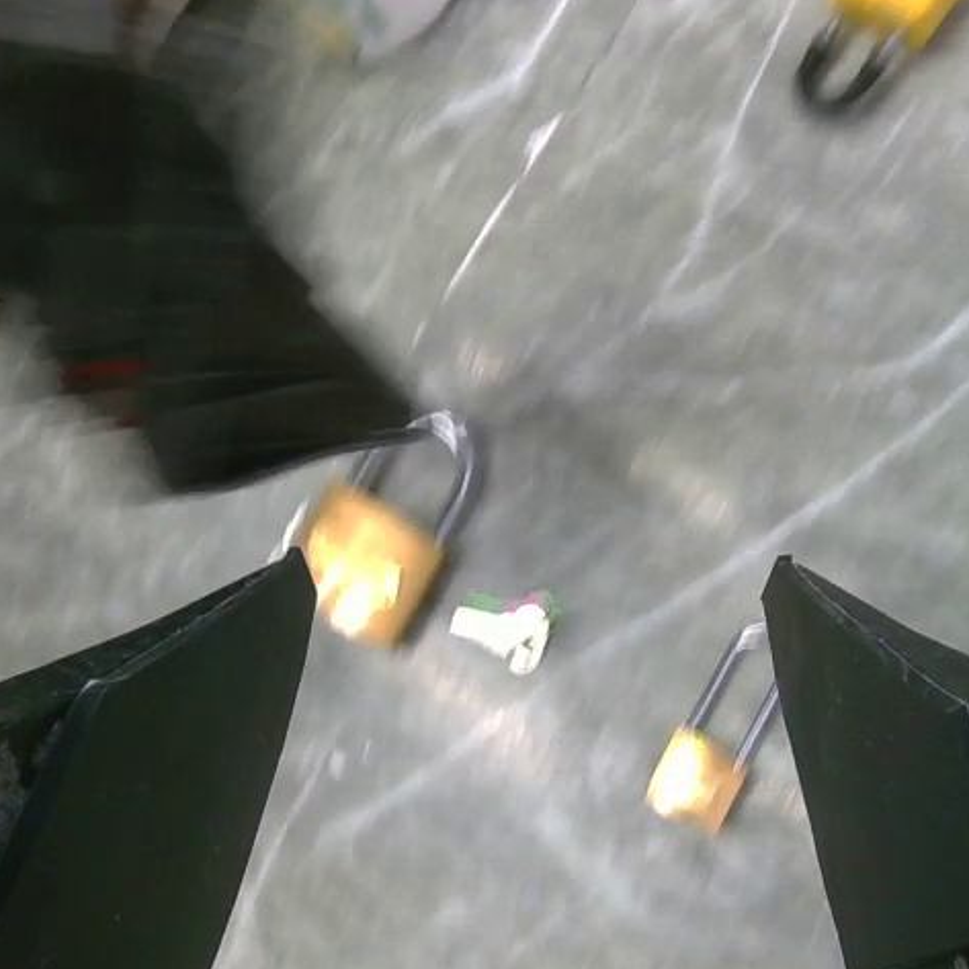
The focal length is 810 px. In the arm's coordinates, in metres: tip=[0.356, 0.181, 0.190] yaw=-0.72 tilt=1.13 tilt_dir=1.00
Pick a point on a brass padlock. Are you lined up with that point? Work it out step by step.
Brass padlock: at (697, 783)
Where the gripper would land if lowered straight down: (696, 629)
Offset right in the picture ≈ 0.000 m
Offset up in the picture ≈ -0.056 m
Picture right, in the arm's axes = (cos(yaw), sin(yaw)) = (cos(-0.72), sin(-0.72)) = (0.752, -0.659)
Picture up, in the arm's axes = (-sin(yaw), cos(yaw)) = (0.659, 0.752)
Move = offset right · picture right + offset up · picture up = 0.000 · (0.752, -0.659) + (-0.056) · (0.659, 0.752) = (-0.037, -0.042) m
New position = tip + move = (0.356, 0.181) + (-0.037, -0.042) = (0.319, 0.139) m
Distance to move = √((-0.037)² + (-0.042)²) = 0.056 m
Lined up (within 0.02 m)? 0.056 ≥ 0.02, so no
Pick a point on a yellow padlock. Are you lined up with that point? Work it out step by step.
Yellow padlock: at (902, 23)
Where the gripper would land if lowered straight down: (696, 629)
Offset right in the picture ≈ 0.095 m
Offset up in the picture ≈ 0.233 m
Picture right, in the arm's axes = (cos(yaw), sin(yaw)) = (cos(-0.72), sin(-0.72)) = (0.752, -0.659)
Picture up, in the arm's axes = (-sin(yaw), cos(yaw)) = (0.659, 0.752)
Move = offset right · picture right + offset up · picture up = 0.095 · (0.752, -0.659) + 0.233 · (0.659, 0.752) = (0.225, 0.113) m
New position = tip + move = (0.356, 0.181) + (0.225, 0.113) = (0.581, 0.294) m
Distance to move = √(0.225² + 0.113²) = 0.252 m
Lined up (within 0.02 m)? 0.252 ≥ 0.02, so no
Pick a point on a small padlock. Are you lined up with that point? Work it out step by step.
Small padlock: at (373, 562)
Where the gripper would land if lowered straight down: (696, 629)
Offset right in the picture ≈ -0.133 m
Offset up in the picture ≈ 0.029 m
Picture right, in the arm's axes = (cos(yaw), sin(yaw)) = (cos(-0.72), sin(-0.72)) = (0.752, -0.659)
Picture up, in the arm's axes = (-sin(yaw), cos(yaw)) = (0.659, 0.752)
Move = offset right · picture right + offset up · picture up = -0.133 · (0.752, -0.659) + 0.029 · (0.659, 0.752) = (-0.081, 0.109) m
New position = tip + move = (0.356, 0.181) + (-0.081, 0.109) = (0.275, 0.290) m
Distance to move = √((-0.081)² + 0.109²) = 0.136 m
Lined up (within 0.02 m)? 0.136 ≥ 0.02, so no
